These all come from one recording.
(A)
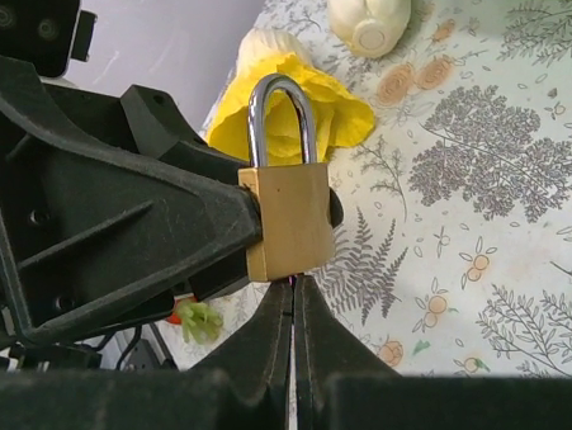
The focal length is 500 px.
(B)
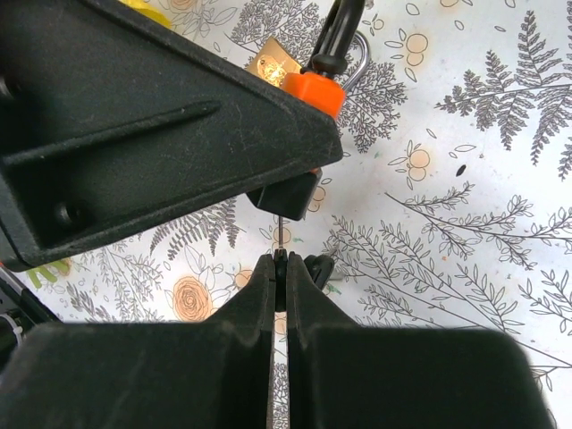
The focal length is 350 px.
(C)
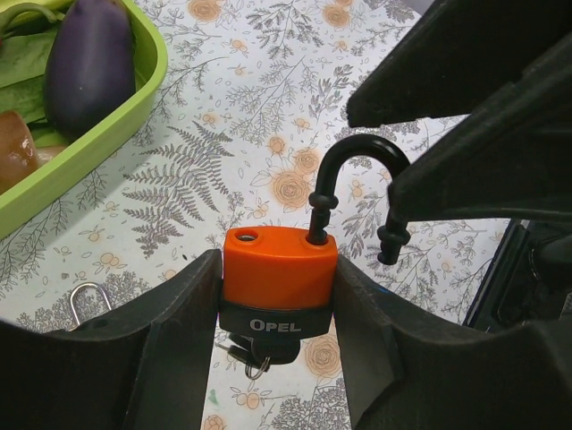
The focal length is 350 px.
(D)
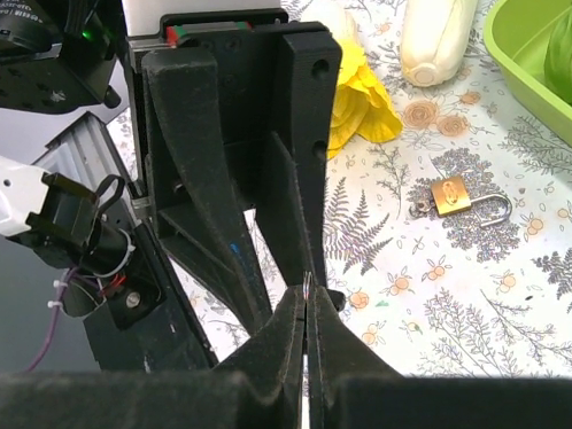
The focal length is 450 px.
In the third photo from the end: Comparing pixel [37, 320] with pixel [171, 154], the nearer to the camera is pixel [171, 154].
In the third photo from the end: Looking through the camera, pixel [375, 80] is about 19 centimeters away.
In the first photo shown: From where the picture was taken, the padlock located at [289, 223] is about 14 centimeters away.
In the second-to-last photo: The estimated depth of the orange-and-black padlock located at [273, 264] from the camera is 12 centimeters.
